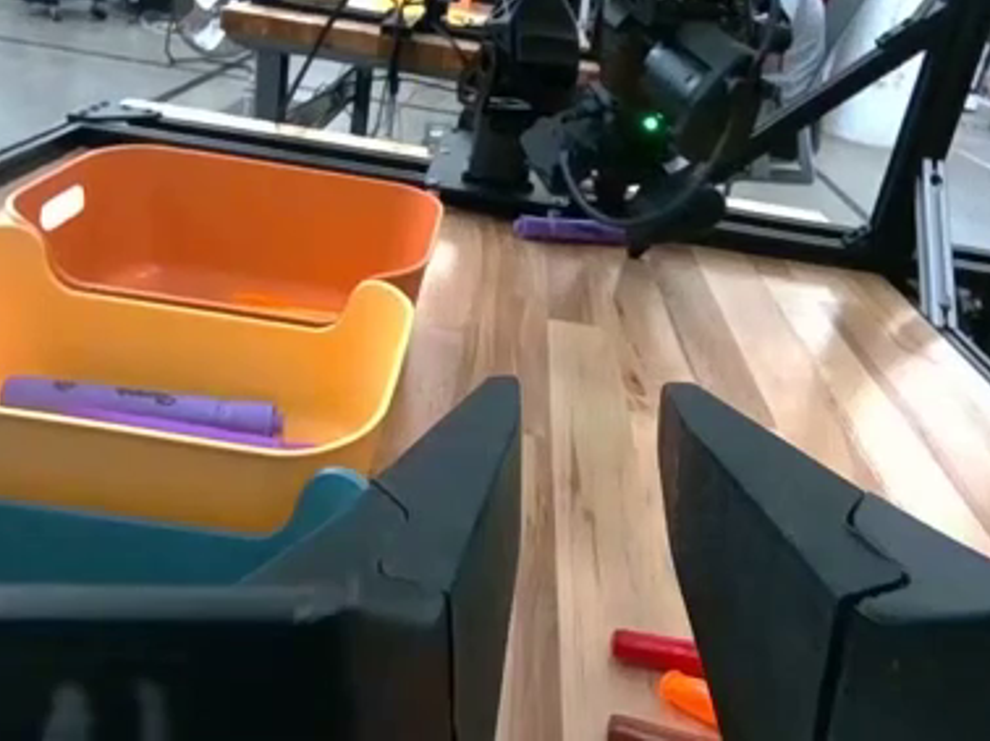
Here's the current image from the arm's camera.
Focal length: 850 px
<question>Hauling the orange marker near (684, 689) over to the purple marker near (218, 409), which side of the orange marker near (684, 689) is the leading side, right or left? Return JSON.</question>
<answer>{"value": "left"}</answer>
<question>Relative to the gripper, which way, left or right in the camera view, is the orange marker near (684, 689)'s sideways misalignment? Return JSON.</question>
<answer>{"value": "right"}</answer>
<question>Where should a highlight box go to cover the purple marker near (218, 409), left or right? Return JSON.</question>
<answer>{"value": "left"}</answer>
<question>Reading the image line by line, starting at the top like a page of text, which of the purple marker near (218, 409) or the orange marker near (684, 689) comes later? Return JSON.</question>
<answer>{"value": "the orange marker"}</answer>
